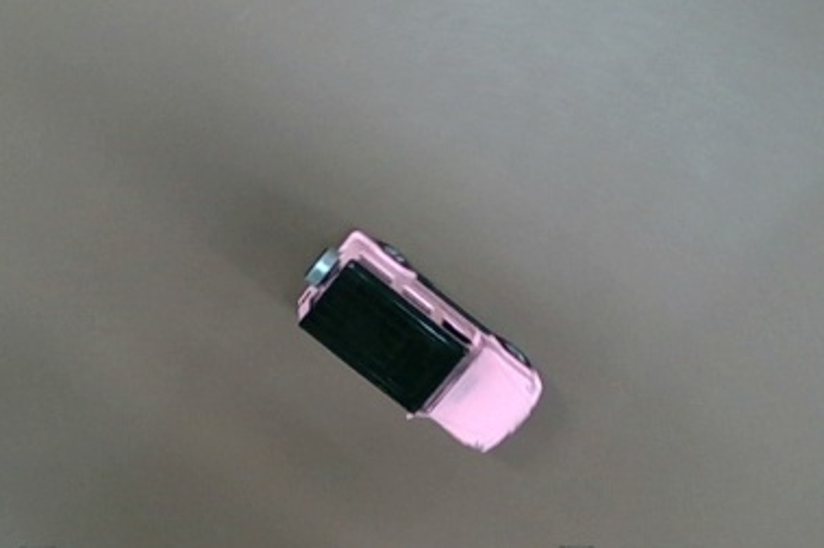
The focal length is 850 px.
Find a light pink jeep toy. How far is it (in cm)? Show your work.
Position in the image: (368, 307)
Edges: (315, 262), (516, 425)
Span in the image = √((516 − 315)² + (425 − 262)²) = 259 px
True span ≈ 12.7 cm
Distance = focal length × true span ÷ span in the image = 850 × 12.7 ÷ 259 = 41.7 cm
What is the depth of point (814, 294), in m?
0.411
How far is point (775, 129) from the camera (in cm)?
39.9
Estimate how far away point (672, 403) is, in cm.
42.8
